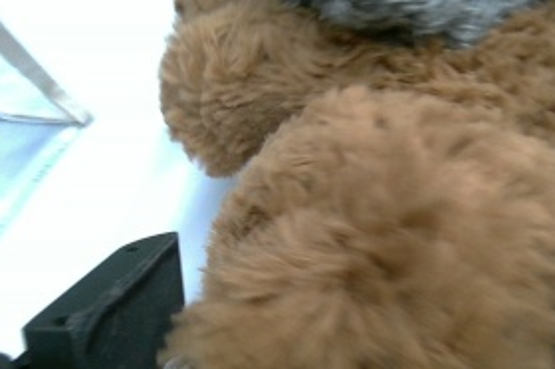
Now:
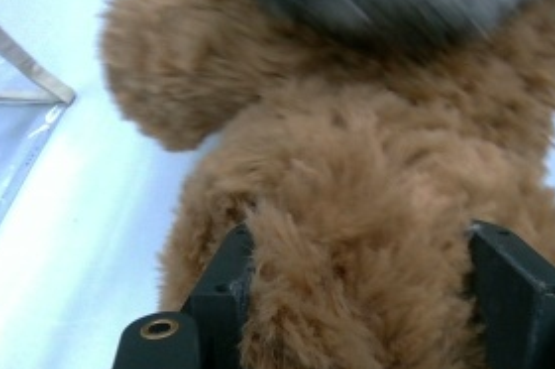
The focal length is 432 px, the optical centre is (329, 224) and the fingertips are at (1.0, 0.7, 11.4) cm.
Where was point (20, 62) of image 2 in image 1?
[42, 83]
